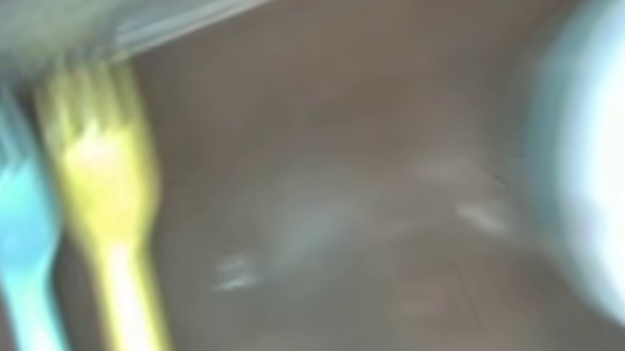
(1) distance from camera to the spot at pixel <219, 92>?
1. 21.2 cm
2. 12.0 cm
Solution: 1
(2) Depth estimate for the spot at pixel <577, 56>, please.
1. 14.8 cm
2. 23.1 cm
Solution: 2
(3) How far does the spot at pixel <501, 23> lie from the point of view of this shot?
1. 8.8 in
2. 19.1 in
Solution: 1
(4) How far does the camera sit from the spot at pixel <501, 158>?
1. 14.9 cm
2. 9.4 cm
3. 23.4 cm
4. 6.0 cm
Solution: 3
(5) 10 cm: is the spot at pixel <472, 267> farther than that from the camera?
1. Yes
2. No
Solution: 1
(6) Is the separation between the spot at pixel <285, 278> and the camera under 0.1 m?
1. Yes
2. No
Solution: 2
